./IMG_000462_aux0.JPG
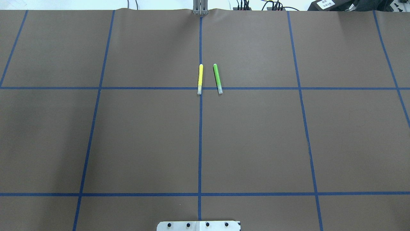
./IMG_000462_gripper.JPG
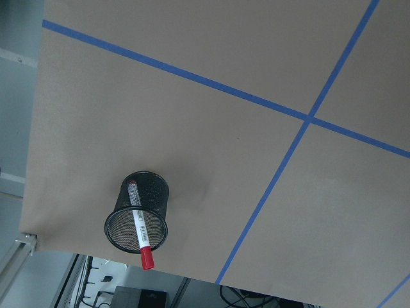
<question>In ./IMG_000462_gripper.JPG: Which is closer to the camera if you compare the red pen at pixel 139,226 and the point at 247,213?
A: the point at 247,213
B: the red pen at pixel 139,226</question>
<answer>B</answer>
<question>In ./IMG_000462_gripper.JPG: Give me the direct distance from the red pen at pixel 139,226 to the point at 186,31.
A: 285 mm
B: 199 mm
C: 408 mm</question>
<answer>A</answer>
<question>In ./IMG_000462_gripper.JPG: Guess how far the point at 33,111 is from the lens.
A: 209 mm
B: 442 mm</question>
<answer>B</answer>
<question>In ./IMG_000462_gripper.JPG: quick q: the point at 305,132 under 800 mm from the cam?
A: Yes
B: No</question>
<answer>A</answer>
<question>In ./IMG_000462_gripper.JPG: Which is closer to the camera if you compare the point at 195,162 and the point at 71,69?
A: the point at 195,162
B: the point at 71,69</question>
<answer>B</answer>
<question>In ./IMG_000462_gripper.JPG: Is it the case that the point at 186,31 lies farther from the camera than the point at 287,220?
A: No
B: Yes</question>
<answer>A</answer>
